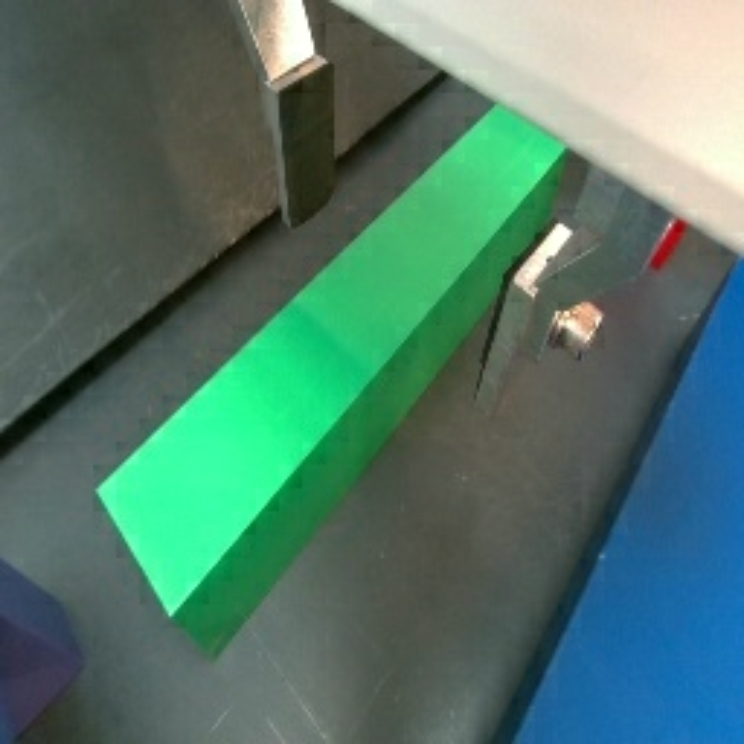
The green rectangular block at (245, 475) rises 3.7 cm from the table.
